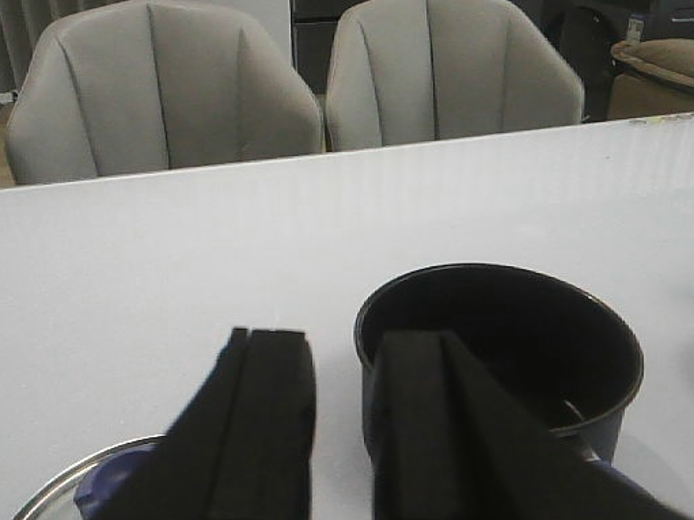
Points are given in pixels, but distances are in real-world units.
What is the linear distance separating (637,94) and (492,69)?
0.758m

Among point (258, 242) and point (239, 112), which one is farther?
point (239, 112)

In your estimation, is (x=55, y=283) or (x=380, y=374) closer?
(x=380, y=374)

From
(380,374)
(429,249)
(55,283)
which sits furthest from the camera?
(429,249)

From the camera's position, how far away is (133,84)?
1049 millimetres

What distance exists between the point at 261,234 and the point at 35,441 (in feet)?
1.047

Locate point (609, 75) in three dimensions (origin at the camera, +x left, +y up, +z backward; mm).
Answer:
(-733, 517, -1865)

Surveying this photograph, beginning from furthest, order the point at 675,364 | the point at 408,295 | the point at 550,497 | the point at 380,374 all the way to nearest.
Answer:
the point at 675,364, the point at 408,295, the point at 380,374, the point at 550,497

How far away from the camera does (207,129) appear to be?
1.096 metres

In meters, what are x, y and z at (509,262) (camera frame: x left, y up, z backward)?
(-0.161, -0.002, -0.662)

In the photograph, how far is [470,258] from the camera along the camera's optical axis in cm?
67.1

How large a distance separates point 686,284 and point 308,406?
0.614m

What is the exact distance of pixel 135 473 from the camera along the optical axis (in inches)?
3.15

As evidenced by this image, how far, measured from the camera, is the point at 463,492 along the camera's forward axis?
0.088m

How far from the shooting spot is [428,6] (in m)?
1.196

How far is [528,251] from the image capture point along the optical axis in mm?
681

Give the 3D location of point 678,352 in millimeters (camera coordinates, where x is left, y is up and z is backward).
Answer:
(-261, -72, -539)

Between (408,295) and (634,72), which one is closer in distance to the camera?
(408,295)

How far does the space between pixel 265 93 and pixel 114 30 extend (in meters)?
0.248

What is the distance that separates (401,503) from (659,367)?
0.496 m

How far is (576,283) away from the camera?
24.81 inches

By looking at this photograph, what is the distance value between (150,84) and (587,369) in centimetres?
85.7

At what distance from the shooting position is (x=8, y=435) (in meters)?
0.466
